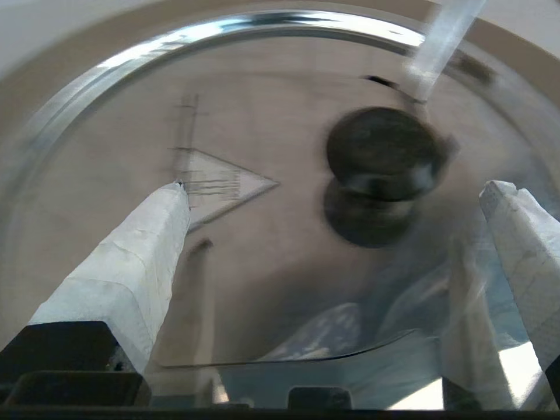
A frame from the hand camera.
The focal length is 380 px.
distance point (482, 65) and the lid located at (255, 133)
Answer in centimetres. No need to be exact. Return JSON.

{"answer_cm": 12}

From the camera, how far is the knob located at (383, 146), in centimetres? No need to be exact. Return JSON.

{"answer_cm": 13}

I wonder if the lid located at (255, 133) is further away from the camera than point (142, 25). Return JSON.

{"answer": false}

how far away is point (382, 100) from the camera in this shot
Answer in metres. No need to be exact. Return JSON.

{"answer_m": 0.18}

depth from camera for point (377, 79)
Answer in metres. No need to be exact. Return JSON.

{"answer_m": 0.19}

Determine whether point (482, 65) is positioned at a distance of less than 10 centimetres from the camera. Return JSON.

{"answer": false}

